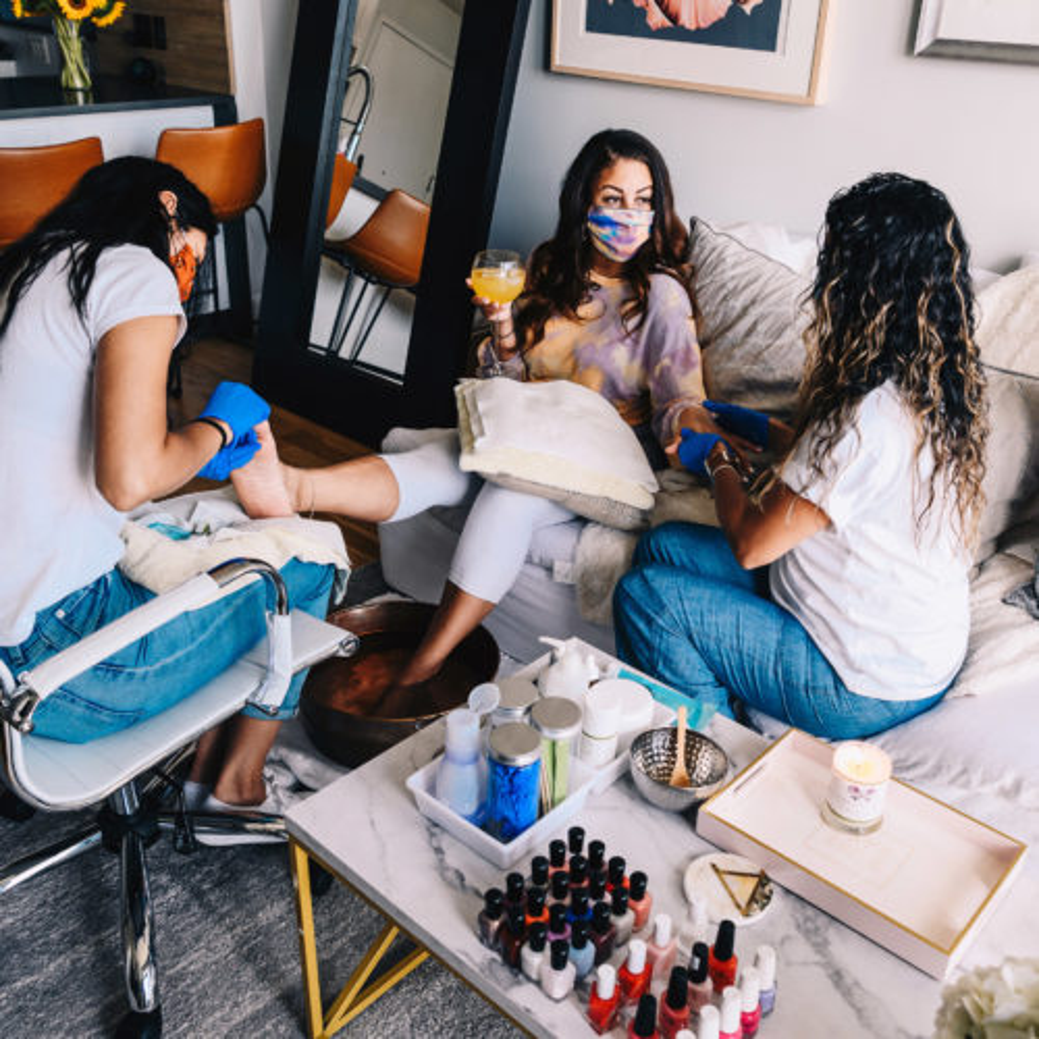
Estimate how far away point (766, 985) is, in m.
0.981
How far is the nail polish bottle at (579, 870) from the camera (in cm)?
110.0
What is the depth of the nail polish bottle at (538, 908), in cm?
104.9
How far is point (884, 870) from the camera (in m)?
1.180
